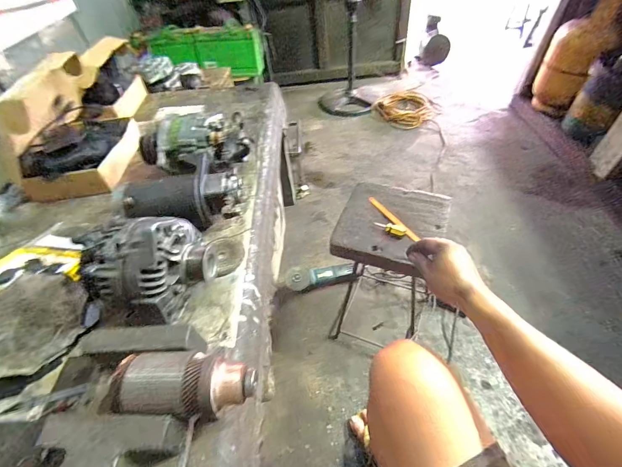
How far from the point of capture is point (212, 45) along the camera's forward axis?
1547 millimetres

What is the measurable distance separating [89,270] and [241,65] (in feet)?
4.974

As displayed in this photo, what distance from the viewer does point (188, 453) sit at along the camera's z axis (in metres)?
0.390

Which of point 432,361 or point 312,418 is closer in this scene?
point 432,361

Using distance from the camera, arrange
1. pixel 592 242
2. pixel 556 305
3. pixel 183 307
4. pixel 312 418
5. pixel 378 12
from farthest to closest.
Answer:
1. pixel 378 12
2. pixel 592 242
3. pixel 556 305
4. pixel 312 418
5. pixel 183 307

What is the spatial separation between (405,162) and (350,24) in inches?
36.86

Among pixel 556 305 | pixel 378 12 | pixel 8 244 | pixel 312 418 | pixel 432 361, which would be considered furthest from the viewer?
pixel 378 12

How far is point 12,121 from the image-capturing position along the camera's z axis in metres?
0.645

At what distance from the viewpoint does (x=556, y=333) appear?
1.042 m

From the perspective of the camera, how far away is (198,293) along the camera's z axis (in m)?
0.562

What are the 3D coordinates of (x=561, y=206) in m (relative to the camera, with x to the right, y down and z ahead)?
(1.366, -0.148, 1.685)

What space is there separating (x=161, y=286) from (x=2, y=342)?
0.252 metres

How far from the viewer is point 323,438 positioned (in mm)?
867

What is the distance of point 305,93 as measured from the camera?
2.319 meters

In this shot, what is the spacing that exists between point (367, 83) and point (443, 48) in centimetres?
69.0

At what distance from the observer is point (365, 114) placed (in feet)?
6.874

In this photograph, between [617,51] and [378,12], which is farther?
[378,12]

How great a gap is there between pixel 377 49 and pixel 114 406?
8.105 ft

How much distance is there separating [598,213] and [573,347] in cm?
68.1

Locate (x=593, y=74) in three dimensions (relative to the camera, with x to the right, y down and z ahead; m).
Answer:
(1.290, -0.724, 1.411)

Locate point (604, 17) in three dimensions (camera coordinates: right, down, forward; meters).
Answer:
(1.268, -0.934, 1.337)

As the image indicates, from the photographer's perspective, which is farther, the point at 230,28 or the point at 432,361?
the point at 230,28

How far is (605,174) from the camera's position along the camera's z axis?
1.408 meters
